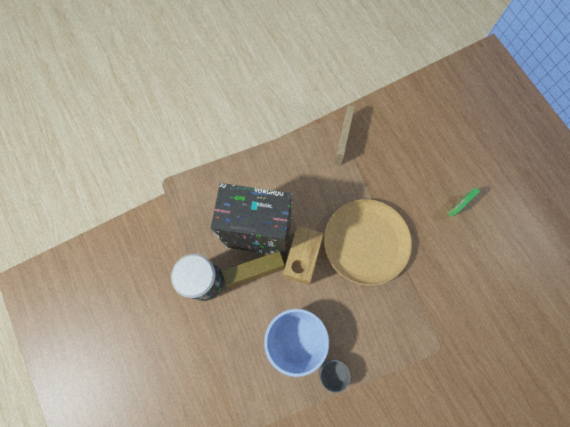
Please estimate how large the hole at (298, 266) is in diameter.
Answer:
0.025 m.
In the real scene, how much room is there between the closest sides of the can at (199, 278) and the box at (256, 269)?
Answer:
0.005 m.
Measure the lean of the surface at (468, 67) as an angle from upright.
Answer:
90 degrees.
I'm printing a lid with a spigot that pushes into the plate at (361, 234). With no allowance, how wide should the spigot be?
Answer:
0.165 m.
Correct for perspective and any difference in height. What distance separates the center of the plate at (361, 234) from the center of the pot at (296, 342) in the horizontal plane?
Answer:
0.231 m.
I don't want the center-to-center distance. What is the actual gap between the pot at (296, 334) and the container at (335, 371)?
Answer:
0.011 m.
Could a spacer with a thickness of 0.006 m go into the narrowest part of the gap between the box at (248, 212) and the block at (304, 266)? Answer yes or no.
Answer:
Yes.
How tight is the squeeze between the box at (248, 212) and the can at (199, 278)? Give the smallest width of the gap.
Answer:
0.039 m.
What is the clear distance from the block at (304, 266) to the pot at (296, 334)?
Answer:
0.051 m.
